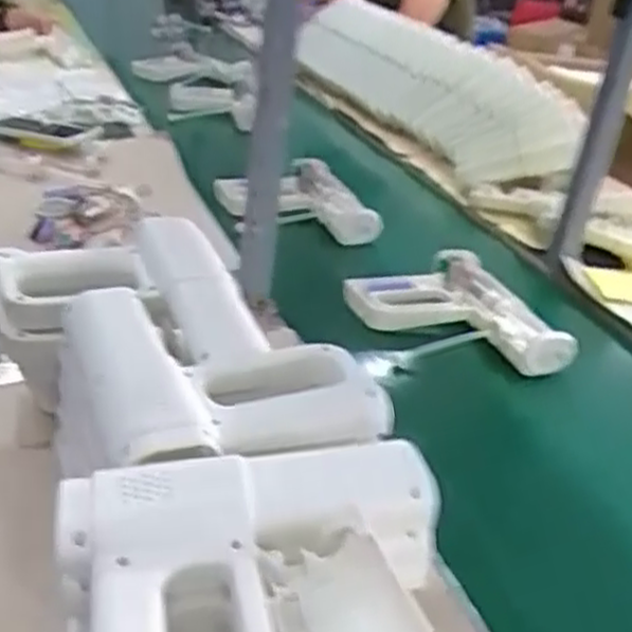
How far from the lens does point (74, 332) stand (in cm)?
64.7

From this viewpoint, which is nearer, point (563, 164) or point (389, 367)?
point (389, 367)

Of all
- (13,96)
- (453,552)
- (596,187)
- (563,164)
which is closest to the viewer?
(453,552)

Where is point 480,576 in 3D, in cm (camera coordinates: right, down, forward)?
(16.5, 26.2, 84.4)

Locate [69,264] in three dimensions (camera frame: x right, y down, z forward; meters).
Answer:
(-0.206, -0.043, 0.699)

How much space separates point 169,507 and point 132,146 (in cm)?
102.3

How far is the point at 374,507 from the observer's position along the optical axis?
0.468 meters

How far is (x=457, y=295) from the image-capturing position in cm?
98.2

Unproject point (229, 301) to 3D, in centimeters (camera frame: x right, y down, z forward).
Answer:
(-7.1, -1.2, 68.2)

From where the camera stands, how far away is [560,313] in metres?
1.081

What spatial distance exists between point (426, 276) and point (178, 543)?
2.105 feet

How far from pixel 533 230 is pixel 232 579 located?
3.049 feet

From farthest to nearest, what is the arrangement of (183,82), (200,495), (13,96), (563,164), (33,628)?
1. (183,82)
2. (13,96)
3. (563,164)
4. (33,628)
5. (200,495)

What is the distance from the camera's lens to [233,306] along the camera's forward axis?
68.4cm

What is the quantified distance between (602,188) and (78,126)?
2.843ft

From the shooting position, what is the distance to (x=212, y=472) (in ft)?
1.526

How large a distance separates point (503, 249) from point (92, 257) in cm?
64.0

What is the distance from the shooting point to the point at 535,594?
2.755ft

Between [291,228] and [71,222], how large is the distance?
12.28 inches

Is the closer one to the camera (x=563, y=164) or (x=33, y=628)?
(x=33, y=628)

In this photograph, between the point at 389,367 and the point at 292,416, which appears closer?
the point at 292,416

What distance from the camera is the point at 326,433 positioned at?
21.57 inches

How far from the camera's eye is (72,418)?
666mm
